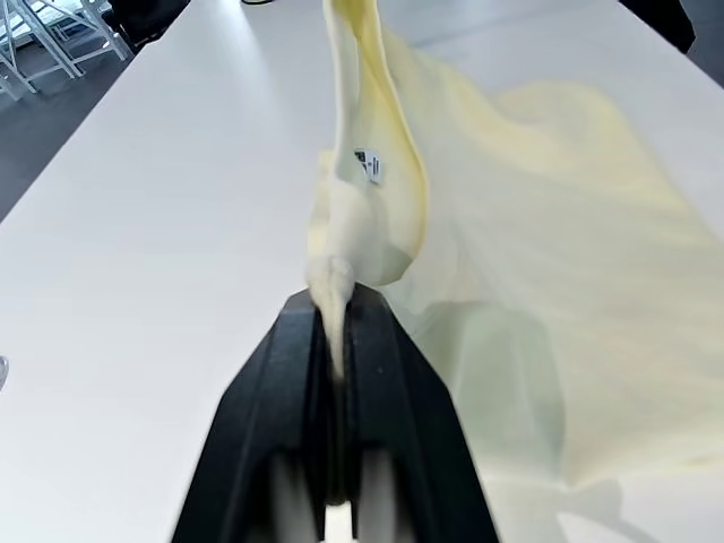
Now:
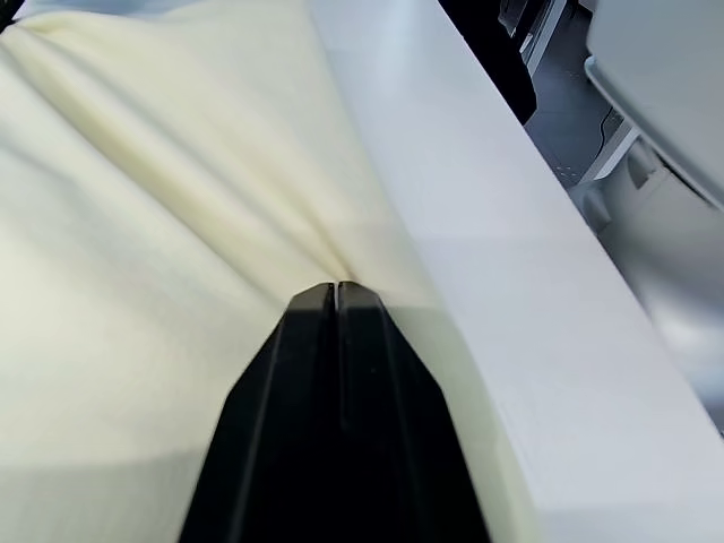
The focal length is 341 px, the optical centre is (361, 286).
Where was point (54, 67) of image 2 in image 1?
[455, 200]
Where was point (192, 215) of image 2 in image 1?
[603, 279]
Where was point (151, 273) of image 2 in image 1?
[609, 317]
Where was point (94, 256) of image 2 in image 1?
[576, 313]
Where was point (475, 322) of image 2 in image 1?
out of view
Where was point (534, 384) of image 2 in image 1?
out of view
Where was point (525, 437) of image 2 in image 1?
out of view
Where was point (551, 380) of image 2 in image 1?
out of view
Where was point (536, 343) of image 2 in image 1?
out of view
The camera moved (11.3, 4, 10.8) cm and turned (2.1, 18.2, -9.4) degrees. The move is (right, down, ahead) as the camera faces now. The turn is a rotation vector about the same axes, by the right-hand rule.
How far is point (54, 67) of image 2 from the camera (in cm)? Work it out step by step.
Same point in image 1: (455, 200)
Lens distortion: small
With the camera's turn undone = (455, 200) rotated by (-2.1, -18.2, 9.4) degrees = (356, 223)
Shift in x = 356 - 54 = 302 px
Pixels from centre = 356 - 361 = -5 px
Depth = (focal length × move right - pixels from centre × move ahead) / shift = (341 × 11.3 - (-5) × 10.8) / 302 = (3853.3 - (-54)) / 302 = 3907.3 / 302 = 12.9 cm
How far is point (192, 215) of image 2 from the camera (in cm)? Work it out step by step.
Same point in image 1: (603, 279)
Lens distortion: small
With the camera's turn undone = (603, 279) rotated by (-2.1, -18.2, 9.4) degrees = (464, 317)
Shift in x = 464 - 192 = 272 px
Pixels from centre = 464 - 361 = 103 px
Depth = (focal length × move right - pixels from centre × move ahead) / shift = (341 × 11.3 - 103 × 10.8) / 272 = (3853.3 - 1112.4) / 272 = 2740.9 / 272 = 10.1 cm
